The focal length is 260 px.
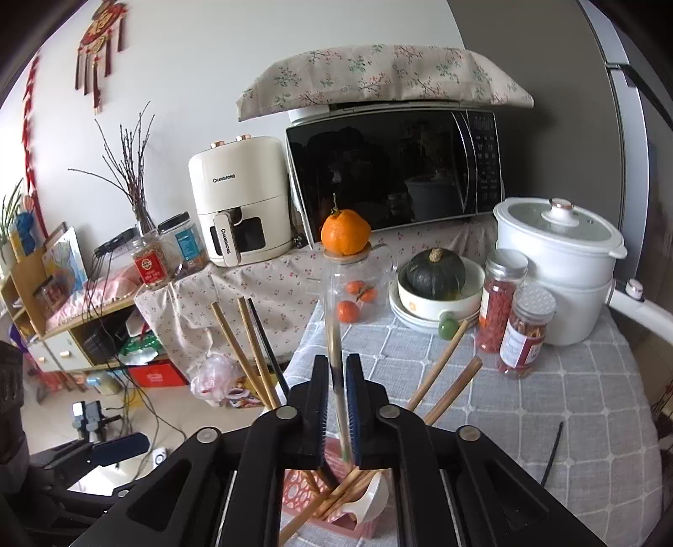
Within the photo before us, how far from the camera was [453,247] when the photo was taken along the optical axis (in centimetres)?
57.2

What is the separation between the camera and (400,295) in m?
0.410

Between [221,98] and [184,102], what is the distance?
139 millimetres

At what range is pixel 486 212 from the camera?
1.629ft

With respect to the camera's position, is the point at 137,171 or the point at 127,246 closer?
the point at 137,171

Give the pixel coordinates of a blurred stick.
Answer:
(334,349)

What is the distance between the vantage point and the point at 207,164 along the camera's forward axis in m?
0.457

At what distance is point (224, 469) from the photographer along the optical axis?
0.205 feet

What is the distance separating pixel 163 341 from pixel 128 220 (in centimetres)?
51.2

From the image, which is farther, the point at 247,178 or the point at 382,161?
the point at 247,178

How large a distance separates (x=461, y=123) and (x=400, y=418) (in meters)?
0.549

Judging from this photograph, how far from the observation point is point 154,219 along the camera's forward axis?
0.723 m

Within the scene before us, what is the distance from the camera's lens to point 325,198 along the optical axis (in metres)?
0.469

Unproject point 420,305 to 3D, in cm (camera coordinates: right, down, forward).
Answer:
(12.0, 1.4, 36.9)

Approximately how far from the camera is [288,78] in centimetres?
32.0

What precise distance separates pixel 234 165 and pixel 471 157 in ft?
1.632

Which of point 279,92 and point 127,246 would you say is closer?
point 279,92

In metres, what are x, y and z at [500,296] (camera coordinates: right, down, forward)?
(0.204, 0.001, 0.282)
